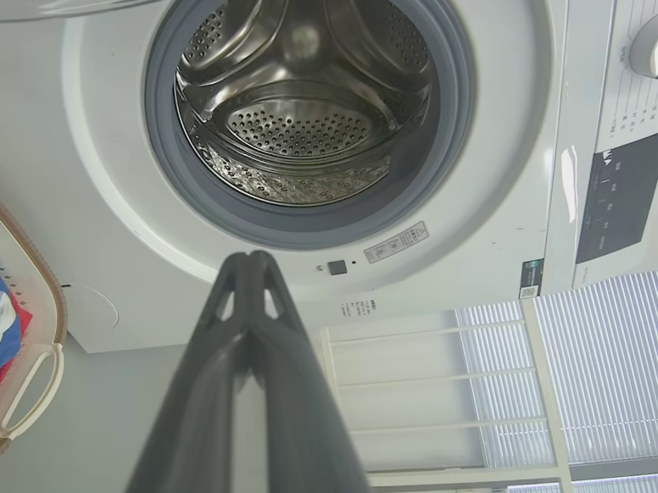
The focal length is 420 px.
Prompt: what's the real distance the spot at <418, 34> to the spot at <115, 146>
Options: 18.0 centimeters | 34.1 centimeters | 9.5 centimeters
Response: 34.1 centimeters

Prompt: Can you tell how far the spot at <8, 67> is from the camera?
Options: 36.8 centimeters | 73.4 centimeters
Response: 36.8 centimeters

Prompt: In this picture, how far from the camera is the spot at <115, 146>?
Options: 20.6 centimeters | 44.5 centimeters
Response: 44.5 centimeters

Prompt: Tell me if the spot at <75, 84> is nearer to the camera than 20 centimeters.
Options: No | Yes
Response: No

